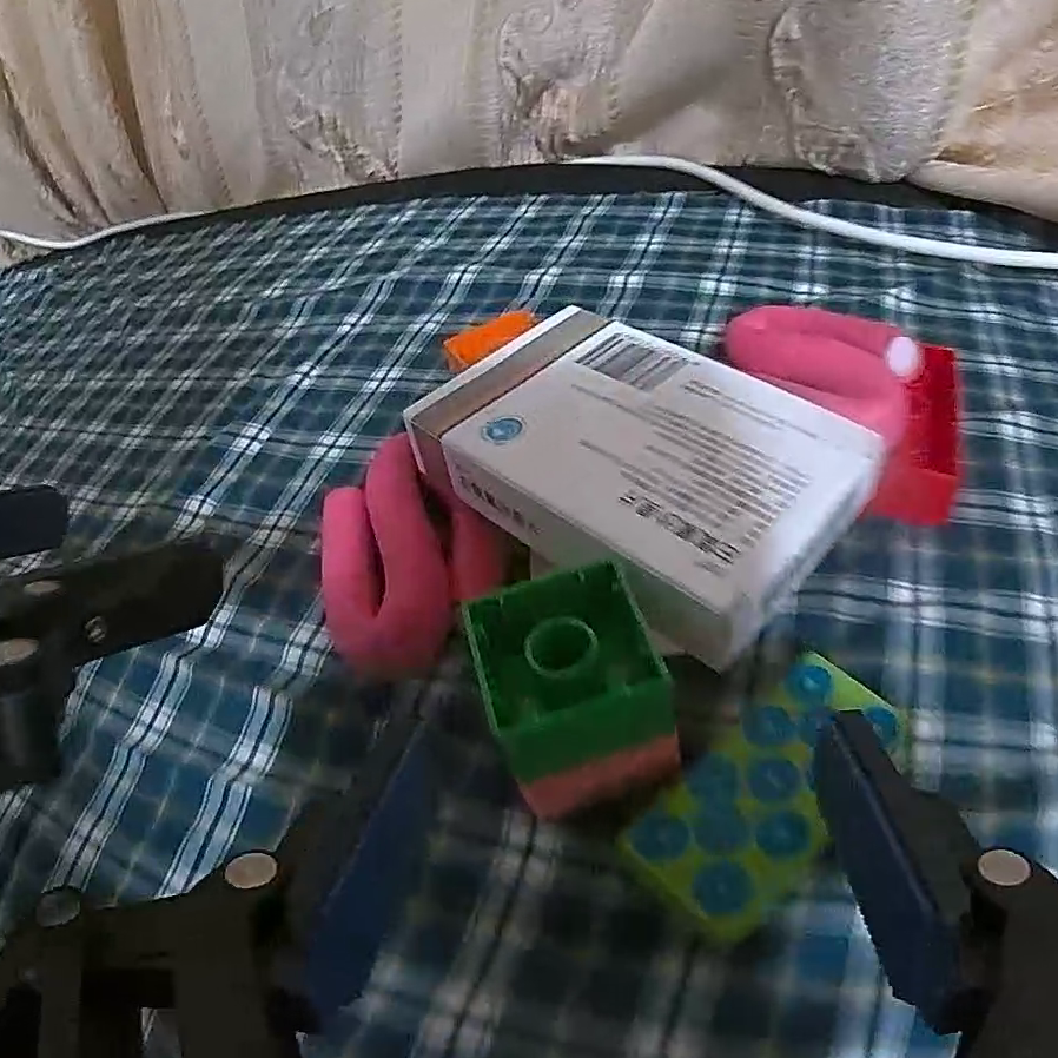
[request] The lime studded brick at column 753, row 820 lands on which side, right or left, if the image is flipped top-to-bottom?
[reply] right
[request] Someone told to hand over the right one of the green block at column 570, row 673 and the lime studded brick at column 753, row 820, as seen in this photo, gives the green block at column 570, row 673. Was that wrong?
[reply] yes
